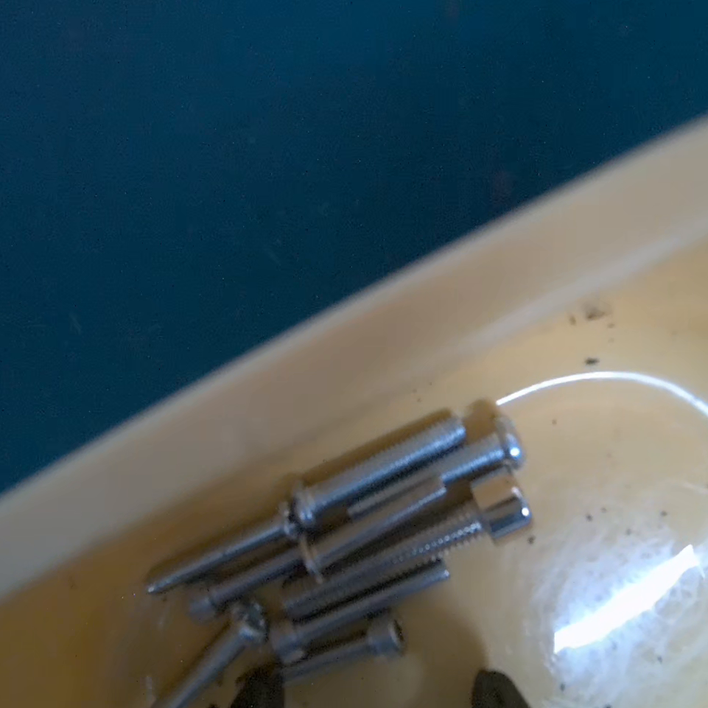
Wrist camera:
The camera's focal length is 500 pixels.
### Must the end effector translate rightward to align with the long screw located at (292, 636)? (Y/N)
N

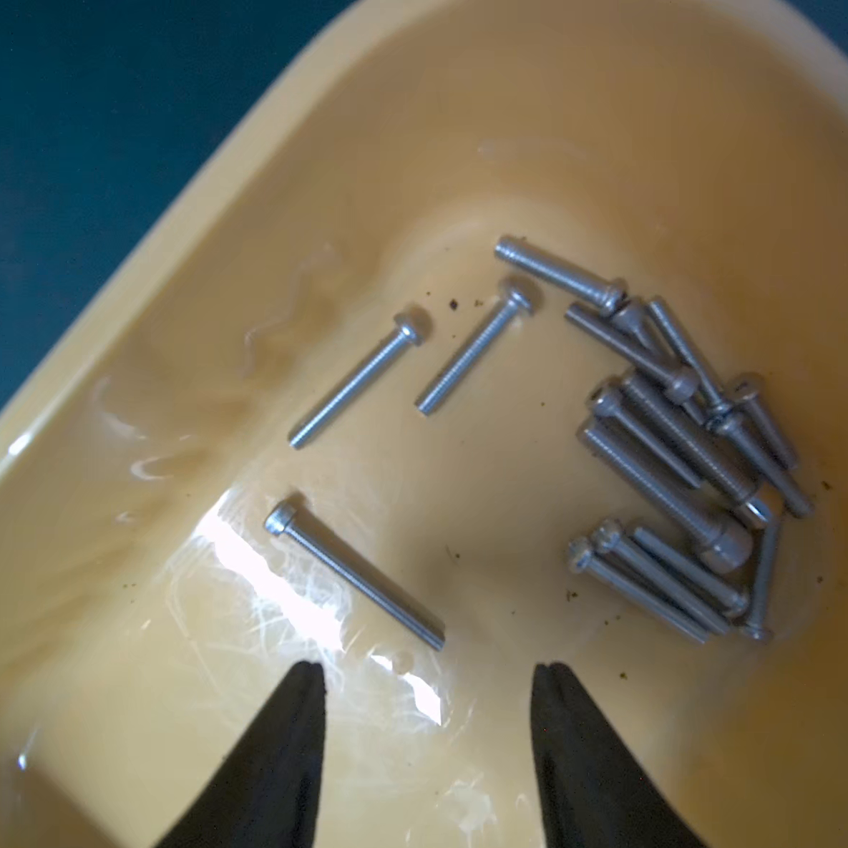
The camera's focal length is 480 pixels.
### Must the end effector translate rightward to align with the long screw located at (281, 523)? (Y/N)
N

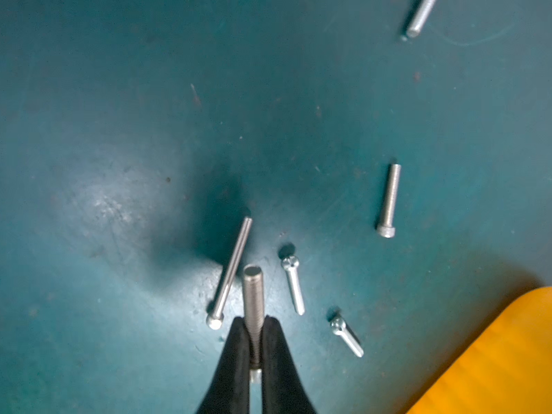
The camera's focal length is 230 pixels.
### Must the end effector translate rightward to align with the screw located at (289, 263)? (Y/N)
Y

